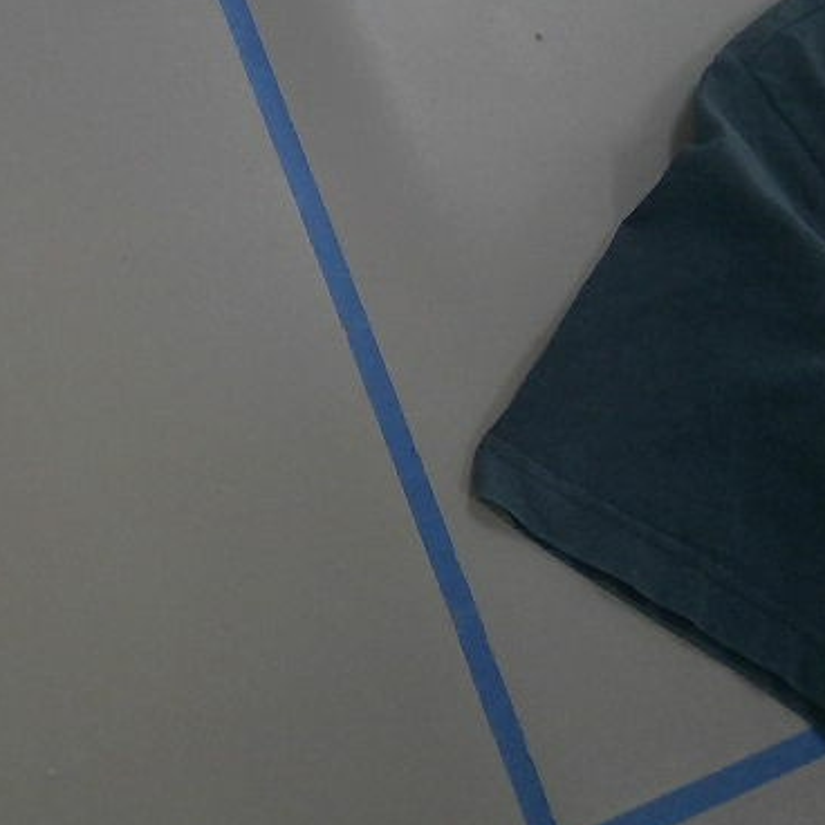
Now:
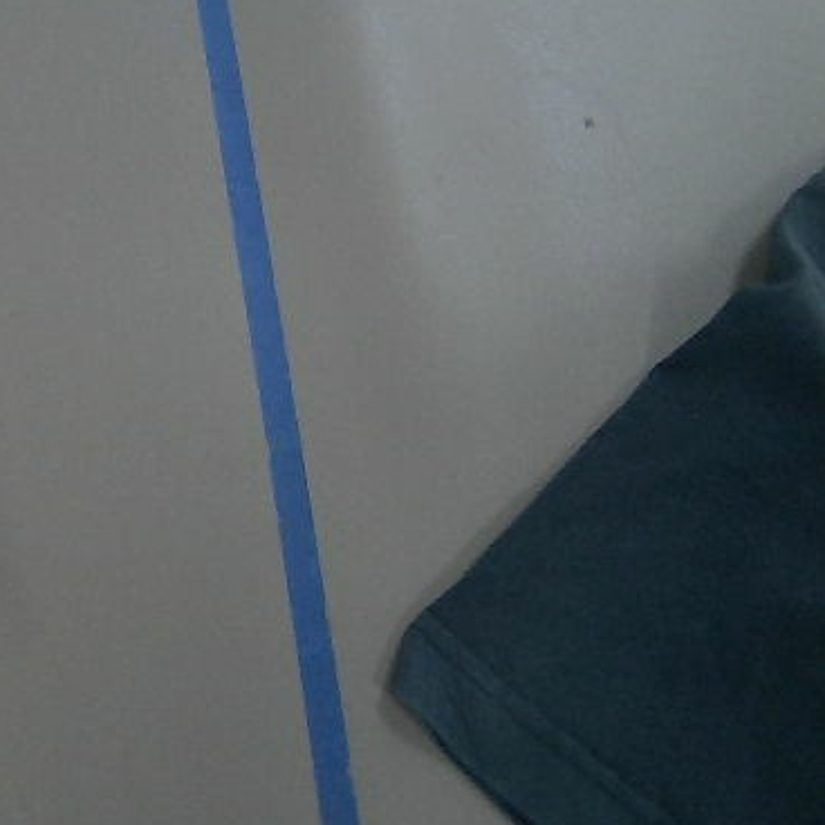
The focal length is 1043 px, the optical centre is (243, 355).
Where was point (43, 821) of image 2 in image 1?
[241, 632]
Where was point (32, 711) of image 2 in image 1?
[214, 555]
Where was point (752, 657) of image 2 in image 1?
[729, 426]
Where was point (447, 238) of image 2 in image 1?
[448, 145]
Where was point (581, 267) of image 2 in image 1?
[554, 153]
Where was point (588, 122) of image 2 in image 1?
[538, 36]
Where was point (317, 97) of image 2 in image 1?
[325, 46]
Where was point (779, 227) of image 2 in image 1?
[698, 99]
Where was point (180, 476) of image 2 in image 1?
[284, 362]
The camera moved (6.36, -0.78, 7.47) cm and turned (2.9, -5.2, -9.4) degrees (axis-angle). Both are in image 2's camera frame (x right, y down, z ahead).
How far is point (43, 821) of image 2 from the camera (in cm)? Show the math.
Match in image 1: (241, 632)
Lens distortion: small
With the camera's turn undone = (241, 632) rotated by (-2.9, 5.2, 9.4) degrees = (286, 693)
Parallax in x = 286 - 43 = 243 px
Pixels from centre = 286 - 243 = 43 px
Depth = (focal length × move right - pixels from centre × move ahead) / parallax = (1043 × 6.36 - 43 × 7.47) / 243 = (6633.48 - 321.21) / 243 = 6312.27 / 243 = 26.0 cm
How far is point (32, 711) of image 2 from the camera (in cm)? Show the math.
Match in image 1: (214, 555)
Lens distortion: small
With the camera's turn undone = (214, 555) rotated by (-2.9, 5.2, 9.4) degrees = (272, 610)
Parallax in x = 272 - 32 = 240 px
Pixels from centre = 272 - 243 = 29 px
Depth = (focal length × move right - pixels from centre × move ahead) / parallax = (1043 × 6.36 - 29 × 7.47) / 240 = (6633.48 - 216.63) / 240 = 6416.85 / 240 = 26.7 cm
